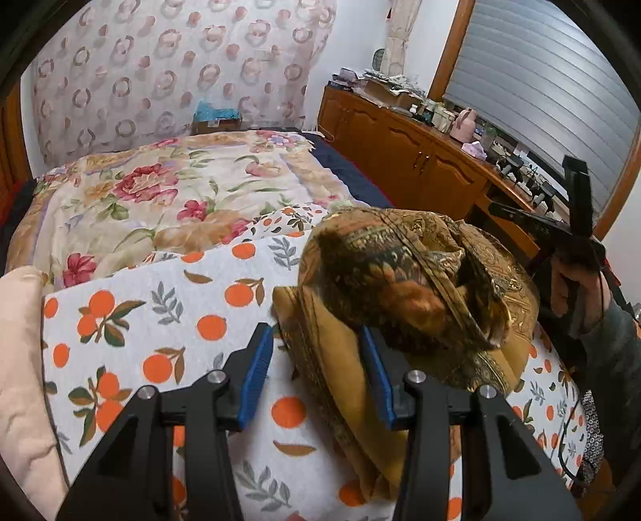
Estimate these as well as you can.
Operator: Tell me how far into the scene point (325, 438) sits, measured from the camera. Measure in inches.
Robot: 4.7 inches from the camera.
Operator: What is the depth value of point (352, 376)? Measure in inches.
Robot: Around 3.9 inches.
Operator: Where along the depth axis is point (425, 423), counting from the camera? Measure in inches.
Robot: 2.1 inches.
